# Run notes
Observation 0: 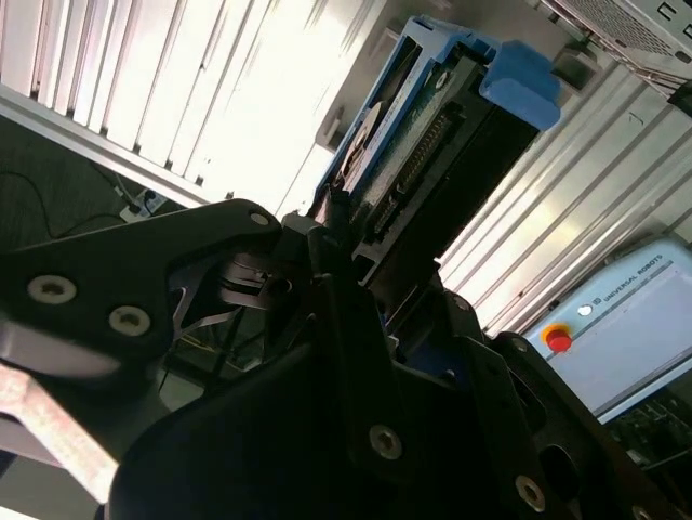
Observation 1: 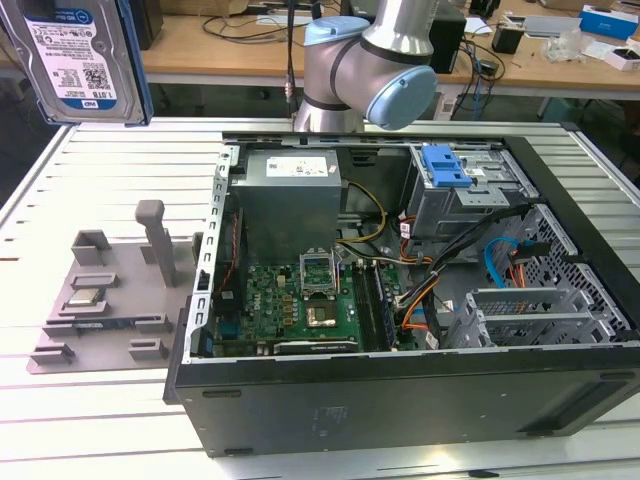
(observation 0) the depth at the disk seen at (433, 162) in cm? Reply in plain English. The estimated depth of the disk seen at (433, 162) from the camera is 11.7 cm.
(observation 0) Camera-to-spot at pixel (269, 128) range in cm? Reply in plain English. The depth at the spot at pixel (269, 128) is 48.2 cm.
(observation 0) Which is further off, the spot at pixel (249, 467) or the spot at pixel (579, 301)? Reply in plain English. From the camera's viewpoint, the farther of the spot at pixel (249, 467) and the spot at pixel (579, 301) is the spot at pixel (579, 301).
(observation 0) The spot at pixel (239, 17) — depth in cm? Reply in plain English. The depth at the spot at pixel (239, 17) is 42.4 cm.
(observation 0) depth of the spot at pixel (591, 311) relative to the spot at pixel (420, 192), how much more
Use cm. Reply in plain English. Along the optical axis, the spot at pixel (591, 311) is offset behind the spot at pixel (420, 192) by 41.9 cm.
